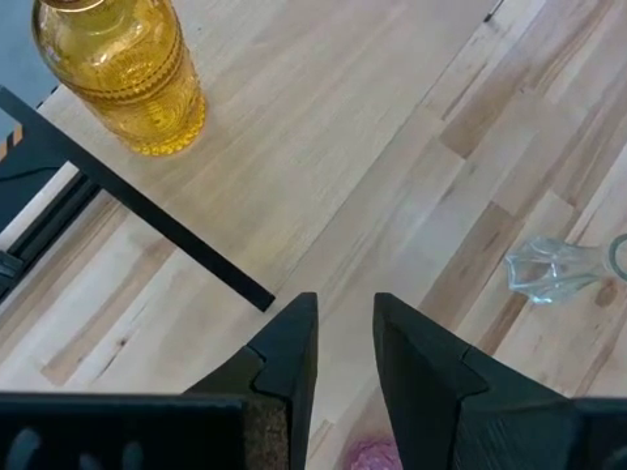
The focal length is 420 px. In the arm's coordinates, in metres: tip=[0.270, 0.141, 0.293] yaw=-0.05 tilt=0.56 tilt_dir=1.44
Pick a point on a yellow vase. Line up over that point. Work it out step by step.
Yellow vase: at (110, 43)
Spot straight below the gripper: (307, 324)
Offset right in the image ≈ -0.095 m
Offset up in the image ≈ 0.116 m
Image right, in the arm's axes = (cos(yaw), sin(yaw)) = (cos(-0.05), sin(-0.05)) = (0.999, -0.050)
Image up, in the arm's axes = (-sin(yaw), cos(yaw)) = (0.050, 0.999)
Move = offset right × image right + offset up × image up = -0.095 × (0.999, -0.050) + 0.116 × (0.050, 0.999) = (-0.089, 0.121) m
Target = tip + move = (0.270, 0.141) + (-0.089, 0.121) = (0.181, 0.262) m
Distance to move = √((-0.089)² + 0.121²) = 0.150 m
Lined up before moving (within 0.02 m)? 0.150 ≥ 0.02, so no
